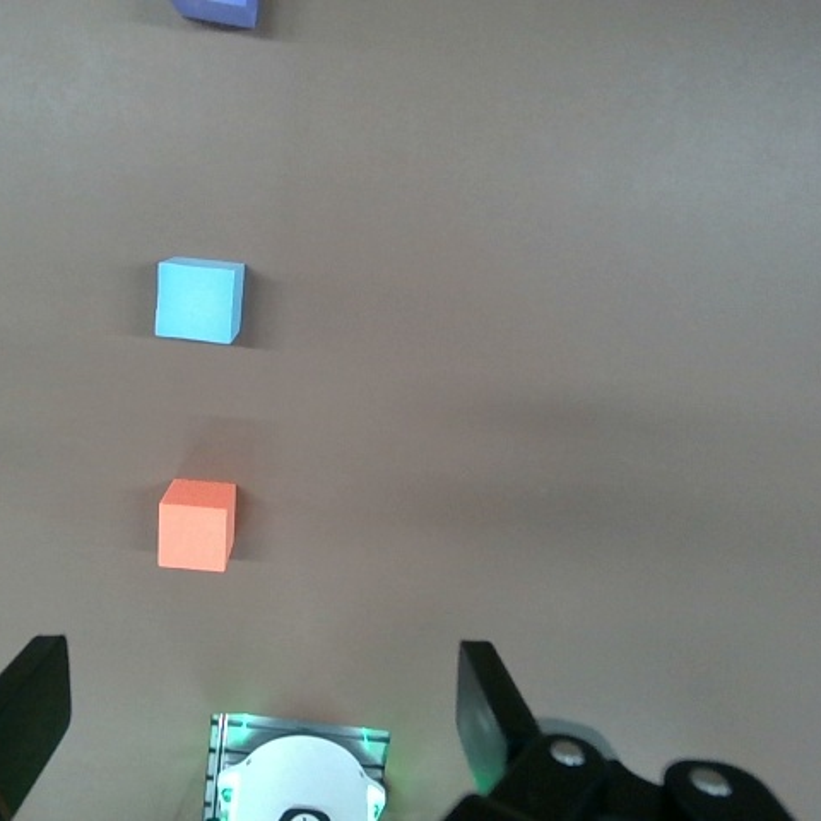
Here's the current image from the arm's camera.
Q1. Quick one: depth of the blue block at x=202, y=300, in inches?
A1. approx. 20.6 in

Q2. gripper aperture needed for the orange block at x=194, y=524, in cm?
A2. approx. 6.8 cm

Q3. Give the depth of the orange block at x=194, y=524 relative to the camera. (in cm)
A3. approx. 58.3 cm

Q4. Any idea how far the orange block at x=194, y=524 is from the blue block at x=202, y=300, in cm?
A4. approx. 19.7 cm

